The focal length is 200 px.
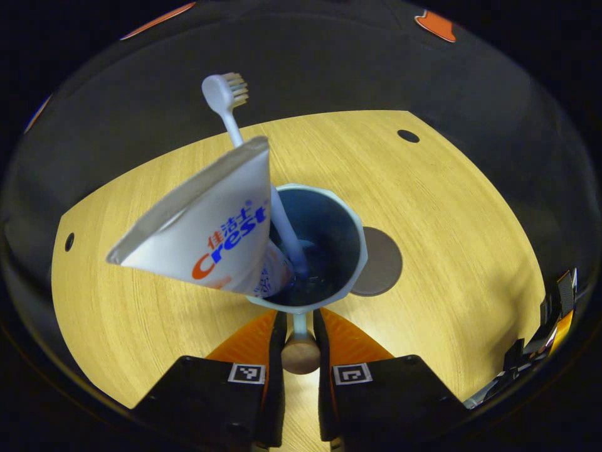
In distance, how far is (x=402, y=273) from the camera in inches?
8.84

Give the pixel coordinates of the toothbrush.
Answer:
[217,92]

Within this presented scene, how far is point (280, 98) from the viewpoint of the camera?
1.169 feet

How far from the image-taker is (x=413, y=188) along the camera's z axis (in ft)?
0.968

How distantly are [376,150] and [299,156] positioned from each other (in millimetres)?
151

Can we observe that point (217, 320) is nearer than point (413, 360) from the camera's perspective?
No

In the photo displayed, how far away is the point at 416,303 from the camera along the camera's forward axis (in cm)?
20.2

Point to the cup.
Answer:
(332, 251)

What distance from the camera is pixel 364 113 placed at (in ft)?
1.387

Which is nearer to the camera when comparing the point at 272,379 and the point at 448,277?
the point at 272,379

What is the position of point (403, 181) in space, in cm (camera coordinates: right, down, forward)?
(17.4, -8.6, 30.2)

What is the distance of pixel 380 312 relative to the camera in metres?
0.201

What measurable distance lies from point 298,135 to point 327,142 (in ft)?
0.201

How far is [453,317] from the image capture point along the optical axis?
18.6cm

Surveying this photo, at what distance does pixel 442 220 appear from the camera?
0.861 feet

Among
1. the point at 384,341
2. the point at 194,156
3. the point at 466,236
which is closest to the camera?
the point at 384,341

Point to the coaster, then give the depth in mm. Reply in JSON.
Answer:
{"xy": [382, 260], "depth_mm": 234}

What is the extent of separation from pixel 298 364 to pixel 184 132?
48.9 cm

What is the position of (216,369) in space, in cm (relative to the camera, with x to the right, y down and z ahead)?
(-3.8, 7.2, 6.1)

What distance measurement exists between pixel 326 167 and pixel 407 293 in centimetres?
24.5
